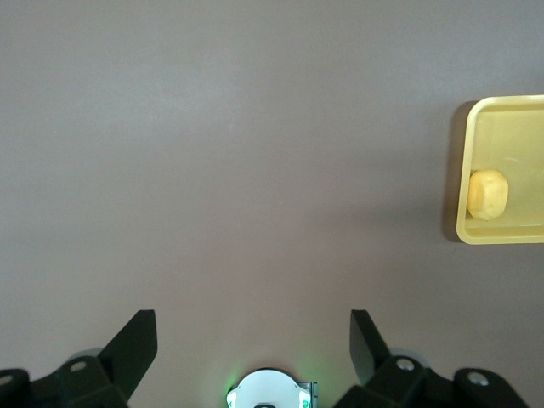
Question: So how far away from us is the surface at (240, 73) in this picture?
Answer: Depth: 57.7 centimeters.

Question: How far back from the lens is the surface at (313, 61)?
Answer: I'd estimate 56.7 centimeters.

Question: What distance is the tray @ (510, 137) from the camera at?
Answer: Looks like 58.7 centimeters.

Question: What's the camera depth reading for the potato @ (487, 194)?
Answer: Maybe 57.2 centimeters.

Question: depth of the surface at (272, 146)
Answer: Estimated at 60.6 centimeters.

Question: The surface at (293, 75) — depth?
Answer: Around 57.4 centimeters.

